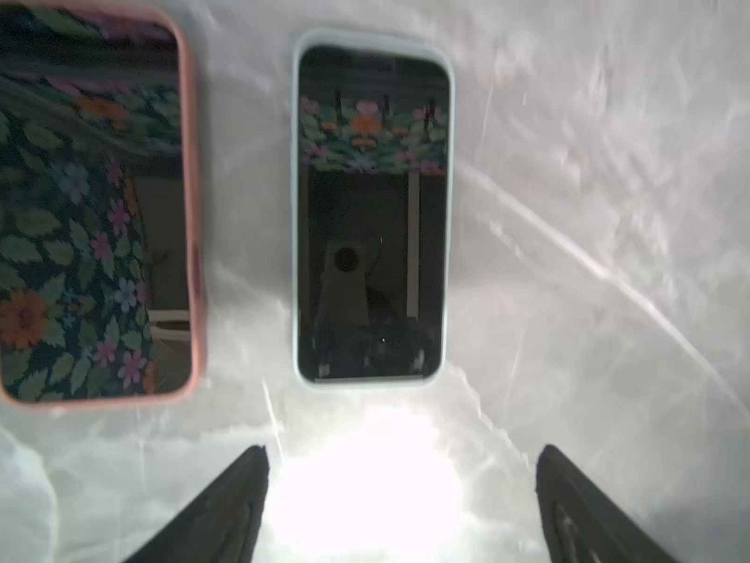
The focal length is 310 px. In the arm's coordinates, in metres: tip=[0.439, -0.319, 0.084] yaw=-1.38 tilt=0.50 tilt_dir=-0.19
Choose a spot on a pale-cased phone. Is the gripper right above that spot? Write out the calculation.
Pale-cased phone: pixel (371, 214)
Where the gripper would land: (375, 390)
Offset right in the picture ≈ -0.002 m
Offset up in the picture ≈ 0.083 m
Picture right, in the arm's axes = (cos(yaw), sin(yaw)) = (cos(-1.38), sin(-1.38)) = (0.190, -0.982)
Picture up, in the arm's axes = (-sin(yaw), cos(yaw)) = (0.982, 0.190)
Move = offset right × picture right + offset up × picture up = -0.002 × (0.190, -0.982) + 0.083 × (0.982, 0.190) = (0.081, 0.018) m
Goal = tip + move = (0.439, -0.319) + (0.081, 0.018) = (0.520, -0.301) m
Distance to move = √(0.081² + 0.018²) = 0.083 m
Lined up (within 0.02 m)? 0.083 ≥ 0.02, so no
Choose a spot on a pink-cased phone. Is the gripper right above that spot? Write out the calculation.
Pink-cased phone: pixel (89, 209)
Where the gripper would land: (375, 390)
Offset right in the picture ≈ -0.120 m
Offset up in the picture ≈ 0.080 m
Picture right, in the arm's axes = (cos(yaw), sin(yaw)) = (cos(-1.38), sin(-1.38)) = (0.190, -0.982)
Picture up, in the arm's axes = (-sin(yaw), cos(yaw)) = (0.982, 0.190)
Move = offset right × picture right + offset up × picture up = -0.120 × (0.190, -0.982) + 0.080 × (0.982, 0.190) = (0.056, 0.133) m
Goal = tip + move = (0.439, -0.319) + (0.056, 0.133) = (0.495, -0.186) m
Distance to move = √(0.056² + 0.133²) = 0.144 m
Lined up (within 0.02 m)? 0.144 ≥ 0.02, so no
